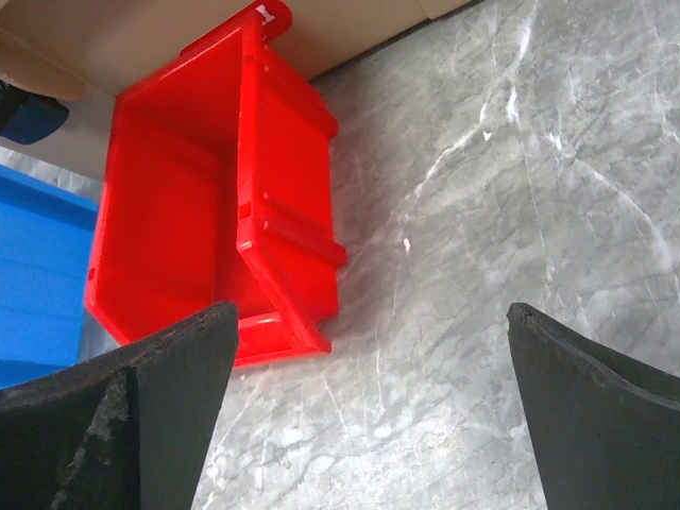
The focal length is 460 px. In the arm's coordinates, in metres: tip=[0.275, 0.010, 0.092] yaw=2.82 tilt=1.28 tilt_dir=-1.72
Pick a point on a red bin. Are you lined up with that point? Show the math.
Red bin: at (216, 191)
Going straight down, the gripper lands at: (463, 347)
Offset right in the image ≈ -0.178 m
Offset up in the image ≈ 0.124 m
Image right, in the arm's axes = (cos(yaw), sin(yaw)) = (cos(2.82), sin(2.82)) = (-0.949, 0.316)
Image up, in the arm's axes = (-sin(yaw), cos(yaw)) = (-0.316, -0.949)
Move = offset right × image right + offset up × image up = -0.178 × (-0.949, 0.316) + 0.124 × (-0.316, -0.949) = (0.130, -0.174) m
Target = tip + move = (0.275, 0.010) + (0.130, -0.174) = (0.405, -0.164) m
Distance to move = √(0.130² + (-0.174)²) = 0.217 m
Lined up (within 0.02 m)? 0.217 ≥ 0.02, so no
